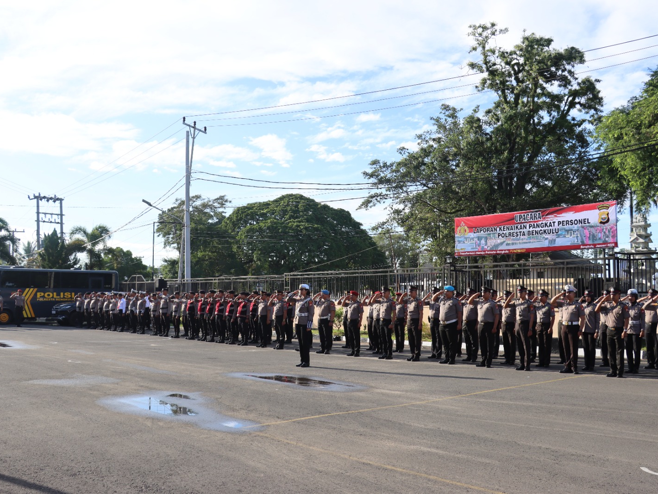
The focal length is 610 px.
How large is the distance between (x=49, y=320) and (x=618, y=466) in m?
35.3

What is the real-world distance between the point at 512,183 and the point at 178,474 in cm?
2730

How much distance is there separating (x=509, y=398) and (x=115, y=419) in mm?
5422

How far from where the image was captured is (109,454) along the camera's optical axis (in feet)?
19.3

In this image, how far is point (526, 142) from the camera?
2910 cm

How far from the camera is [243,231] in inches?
2108

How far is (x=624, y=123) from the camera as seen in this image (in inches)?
916

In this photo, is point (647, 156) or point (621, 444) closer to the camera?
point (621, 444)

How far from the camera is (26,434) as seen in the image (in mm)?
6671

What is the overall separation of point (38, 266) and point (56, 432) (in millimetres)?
49996

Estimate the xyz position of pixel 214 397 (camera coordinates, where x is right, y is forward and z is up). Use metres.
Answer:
(-1.65, 8.89, -2.18)

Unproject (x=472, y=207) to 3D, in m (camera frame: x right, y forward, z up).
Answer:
(7.11, 30.22, 1.94)

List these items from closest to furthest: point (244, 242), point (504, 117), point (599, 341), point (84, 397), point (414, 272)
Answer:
point (84, 397) → point (599, 341) → point (414, 272) → point (504, 117) → point (244, 242)

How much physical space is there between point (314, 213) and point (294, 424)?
48.2 metres

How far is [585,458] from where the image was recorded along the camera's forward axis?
222 inches

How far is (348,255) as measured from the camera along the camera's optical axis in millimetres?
54347

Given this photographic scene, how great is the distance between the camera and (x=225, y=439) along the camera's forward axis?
6424 mm

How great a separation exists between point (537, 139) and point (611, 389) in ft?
74.3

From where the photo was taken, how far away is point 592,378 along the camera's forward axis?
36.8 feet

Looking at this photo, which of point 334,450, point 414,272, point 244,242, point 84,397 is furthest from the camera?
point 244,242

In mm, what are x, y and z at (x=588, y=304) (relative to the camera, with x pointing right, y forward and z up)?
(5441, 12701, -1201)

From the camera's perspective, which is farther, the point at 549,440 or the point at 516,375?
the point at 516,375

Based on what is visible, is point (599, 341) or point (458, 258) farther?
point (458, 258)
